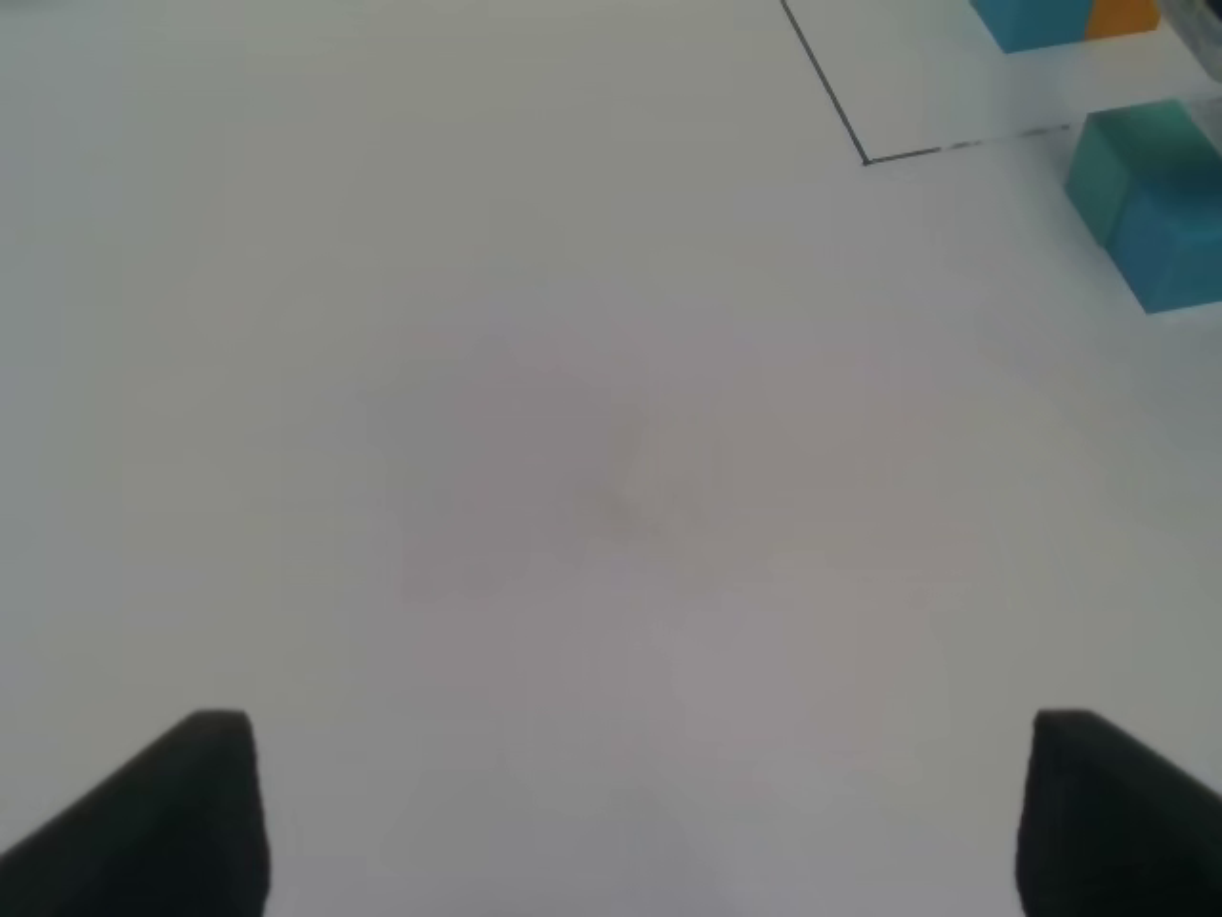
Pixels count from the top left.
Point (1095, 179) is 1.8 centimeters above the work surface.
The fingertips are 22.6 centimeters off the work surface.
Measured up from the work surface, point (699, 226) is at 0.0 centimeters.
